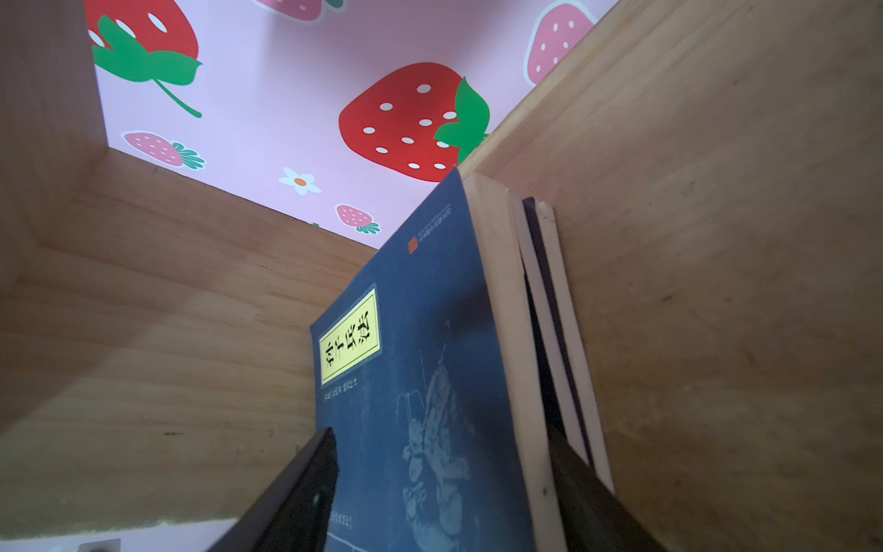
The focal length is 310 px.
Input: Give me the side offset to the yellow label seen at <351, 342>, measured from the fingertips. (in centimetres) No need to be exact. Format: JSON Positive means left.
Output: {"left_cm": 5}
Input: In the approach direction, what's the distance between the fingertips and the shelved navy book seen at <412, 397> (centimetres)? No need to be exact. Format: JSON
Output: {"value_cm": 2}
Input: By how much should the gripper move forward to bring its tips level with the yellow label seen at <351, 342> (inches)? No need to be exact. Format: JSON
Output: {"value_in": 3}
